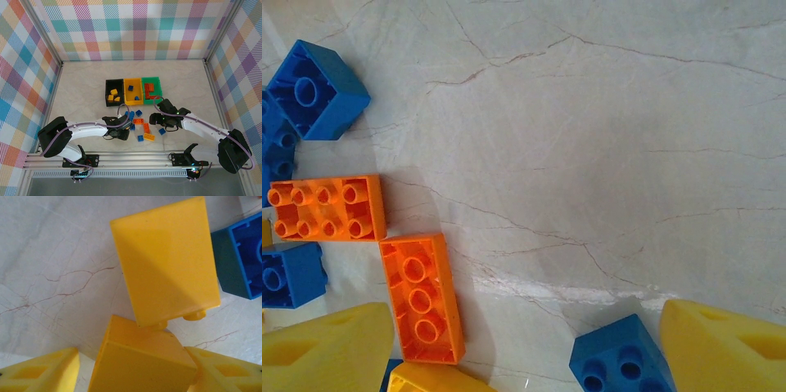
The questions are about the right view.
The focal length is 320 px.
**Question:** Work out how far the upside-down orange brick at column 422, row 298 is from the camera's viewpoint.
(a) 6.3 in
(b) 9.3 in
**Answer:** a

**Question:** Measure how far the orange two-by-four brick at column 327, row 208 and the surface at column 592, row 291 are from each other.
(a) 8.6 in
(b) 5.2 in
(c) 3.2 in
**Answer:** b

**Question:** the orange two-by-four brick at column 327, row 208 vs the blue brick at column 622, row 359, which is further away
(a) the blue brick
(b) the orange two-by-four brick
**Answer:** b

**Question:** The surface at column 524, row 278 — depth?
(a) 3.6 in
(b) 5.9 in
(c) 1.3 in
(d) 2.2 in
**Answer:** b

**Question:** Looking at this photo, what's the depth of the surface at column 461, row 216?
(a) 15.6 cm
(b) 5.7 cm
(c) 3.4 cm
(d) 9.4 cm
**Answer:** a

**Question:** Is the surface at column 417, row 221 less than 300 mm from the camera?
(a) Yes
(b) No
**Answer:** a

